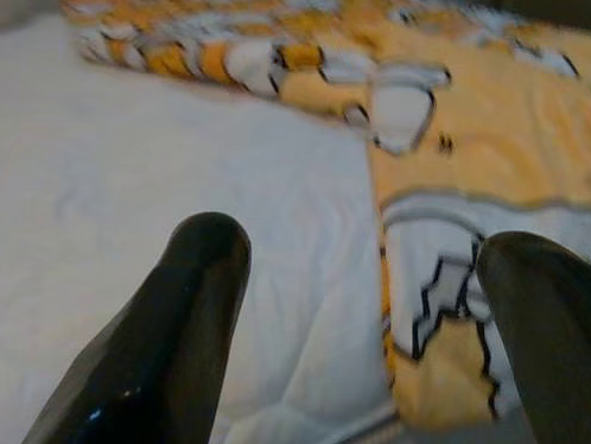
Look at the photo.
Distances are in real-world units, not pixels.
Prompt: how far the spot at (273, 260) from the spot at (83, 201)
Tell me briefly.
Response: 213 millimetres

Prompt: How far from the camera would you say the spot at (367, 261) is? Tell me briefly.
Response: Roughly 382 millimetres from the viewpoint.

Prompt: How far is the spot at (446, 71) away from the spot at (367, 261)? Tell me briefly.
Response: 284 millimetres

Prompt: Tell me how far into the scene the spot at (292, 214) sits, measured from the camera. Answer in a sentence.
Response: The camera is 436 millimetres from the spot at (292, 214).

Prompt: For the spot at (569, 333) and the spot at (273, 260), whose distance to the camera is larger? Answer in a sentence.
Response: The more distant is the spot at (273, 260).

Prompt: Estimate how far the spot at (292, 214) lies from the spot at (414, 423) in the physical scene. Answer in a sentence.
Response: I'd say 197 millimetres.

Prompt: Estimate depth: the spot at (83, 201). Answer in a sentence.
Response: I'd say 482 millimetres.

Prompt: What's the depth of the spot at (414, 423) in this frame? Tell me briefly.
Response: About 340 millimetres.

